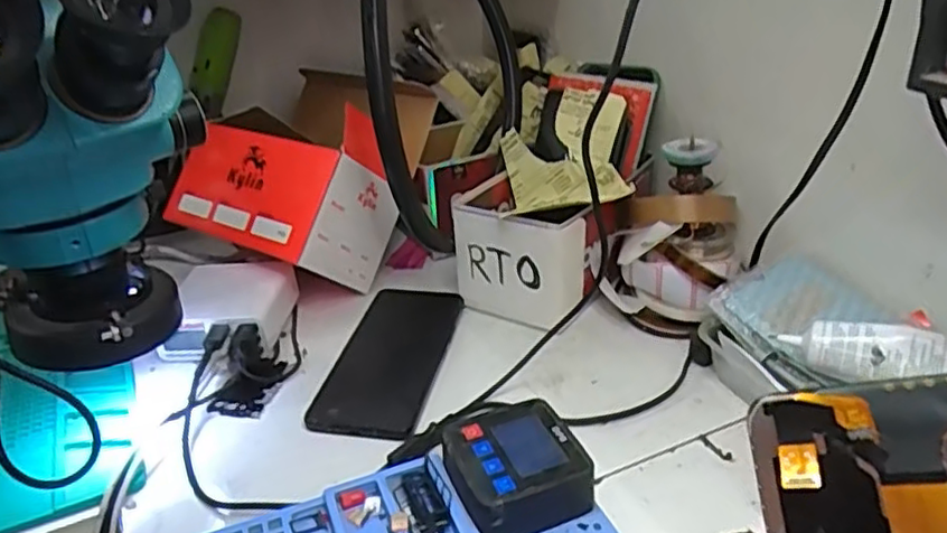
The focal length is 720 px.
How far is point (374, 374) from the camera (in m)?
0.526
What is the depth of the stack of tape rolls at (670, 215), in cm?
55.9
